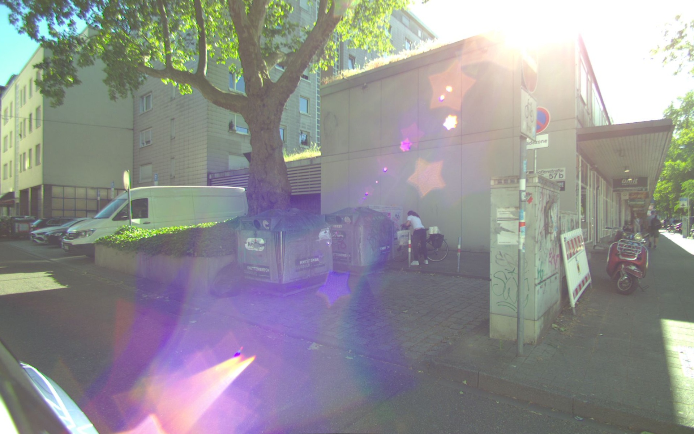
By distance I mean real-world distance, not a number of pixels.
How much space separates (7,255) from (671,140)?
80.3 feet

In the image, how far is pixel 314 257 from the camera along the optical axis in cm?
718

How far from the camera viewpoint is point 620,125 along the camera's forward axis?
383 inches

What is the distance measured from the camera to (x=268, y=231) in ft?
22.4

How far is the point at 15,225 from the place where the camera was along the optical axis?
74.4ft

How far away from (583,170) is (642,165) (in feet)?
20.0

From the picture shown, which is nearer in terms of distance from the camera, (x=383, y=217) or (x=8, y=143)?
(x=383, y=217)

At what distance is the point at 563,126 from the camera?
10.4 metres

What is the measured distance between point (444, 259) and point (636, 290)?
4.63 meters

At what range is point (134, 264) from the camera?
943 centimetres

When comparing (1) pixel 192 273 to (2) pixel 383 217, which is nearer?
(1) pixel 192 273

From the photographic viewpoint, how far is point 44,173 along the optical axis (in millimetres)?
26220

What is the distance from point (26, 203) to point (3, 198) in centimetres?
311

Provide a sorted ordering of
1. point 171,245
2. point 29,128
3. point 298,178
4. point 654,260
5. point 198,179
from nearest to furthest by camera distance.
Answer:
1. point 654,260
2. point 171,245
3. point 298,178
4. point 198,179
5. point 29,128

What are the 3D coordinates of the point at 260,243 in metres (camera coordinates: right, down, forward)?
(-1.56, 0.51, 6.91)

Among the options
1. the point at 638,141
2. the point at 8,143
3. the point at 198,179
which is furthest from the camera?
the point at 8,143

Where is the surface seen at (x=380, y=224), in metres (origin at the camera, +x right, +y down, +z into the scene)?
(0.96, 0.21, 9.02)

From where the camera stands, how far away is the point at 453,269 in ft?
30.1

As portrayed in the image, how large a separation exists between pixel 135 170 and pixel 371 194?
24.3m

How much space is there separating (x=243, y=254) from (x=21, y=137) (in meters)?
35.6

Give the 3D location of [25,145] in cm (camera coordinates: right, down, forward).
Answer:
(-2635, -566, 3003)

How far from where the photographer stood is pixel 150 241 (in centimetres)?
893

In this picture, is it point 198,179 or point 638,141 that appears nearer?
point 638,141
